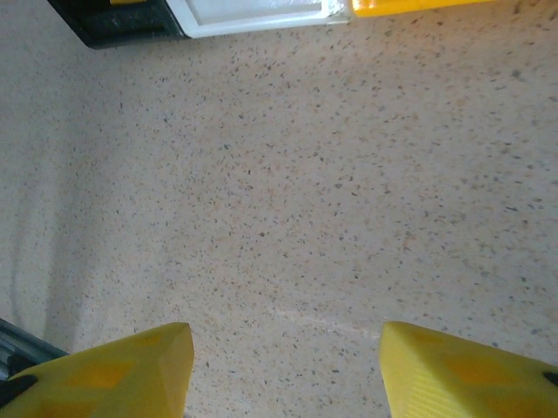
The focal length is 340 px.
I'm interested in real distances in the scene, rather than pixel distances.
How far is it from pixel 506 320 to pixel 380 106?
0.139m

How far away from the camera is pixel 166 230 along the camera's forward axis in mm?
313

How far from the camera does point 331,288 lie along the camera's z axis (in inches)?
9.25

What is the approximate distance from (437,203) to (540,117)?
0.209ft

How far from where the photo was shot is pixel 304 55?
227mm

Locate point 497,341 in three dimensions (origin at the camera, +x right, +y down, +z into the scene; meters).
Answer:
(0.120, 0.072, 0.187)

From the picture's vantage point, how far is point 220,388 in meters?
0.299

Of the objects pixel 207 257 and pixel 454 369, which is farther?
pixel 207 257

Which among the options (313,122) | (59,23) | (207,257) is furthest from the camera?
(59,23)

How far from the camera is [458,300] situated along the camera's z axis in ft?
0.640

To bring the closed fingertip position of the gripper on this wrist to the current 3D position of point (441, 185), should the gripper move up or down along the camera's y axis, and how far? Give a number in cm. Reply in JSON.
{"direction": "up", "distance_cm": 5.0}

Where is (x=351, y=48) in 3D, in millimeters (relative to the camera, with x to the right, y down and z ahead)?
(44, -102, 211)

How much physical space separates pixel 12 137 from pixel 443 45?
51.3 centimetres

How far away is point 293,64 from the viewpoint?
0.232 metres

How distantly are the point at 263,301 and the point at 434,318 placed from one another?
4.83 inches

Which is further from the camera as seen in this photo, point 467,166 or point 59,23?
point 59,23

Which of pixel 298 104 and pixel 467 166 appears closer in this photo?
pixel 467 166

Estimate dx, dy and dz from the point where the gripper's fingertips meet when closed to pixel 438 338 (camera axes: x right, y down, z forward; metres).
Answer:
(0.035, -0.006, -0.015)

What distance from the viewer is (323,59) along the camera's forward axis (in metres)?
0.221

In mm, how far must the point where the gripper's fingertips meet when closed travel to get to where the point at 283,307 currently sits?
168

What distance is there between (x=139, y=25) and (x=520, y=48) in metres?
0.248

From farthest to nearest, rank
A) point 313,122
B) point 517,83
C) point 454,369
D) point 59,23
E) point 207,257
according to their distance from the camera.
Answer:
point 59,23 > point 207,257 > point 313,122 > point 517,83 > point 454,369

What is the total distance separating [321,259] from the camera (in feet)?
0.777

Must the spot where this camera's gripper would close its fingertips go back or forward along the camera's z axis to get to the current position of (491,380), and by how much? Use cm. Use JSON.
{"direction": "back", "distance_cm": 2.7}

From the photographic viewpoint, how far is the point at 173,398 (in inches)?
3.09

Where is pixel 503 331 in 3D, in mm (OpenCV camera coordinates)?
(122, 65, 185)

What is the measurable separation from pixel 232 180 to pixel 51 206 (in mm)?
285
